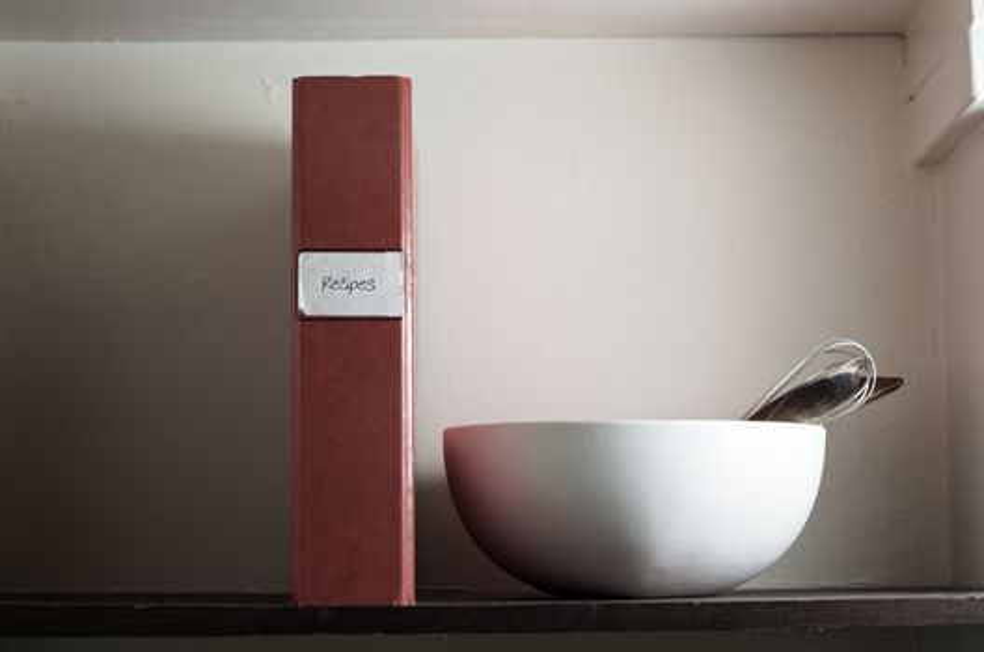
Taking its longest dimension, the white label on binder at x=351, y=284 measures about 0.06 m.
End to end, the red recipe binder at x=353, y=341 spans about 0.32 m.
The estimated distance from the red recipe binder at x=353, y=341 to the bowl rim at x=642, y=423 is 0.18 m.
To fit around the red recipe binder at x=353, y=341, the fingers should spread 0.07 m.
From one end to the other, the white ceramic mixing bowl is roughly 0.22 m.
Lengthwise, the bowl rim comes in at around 0.23 m.
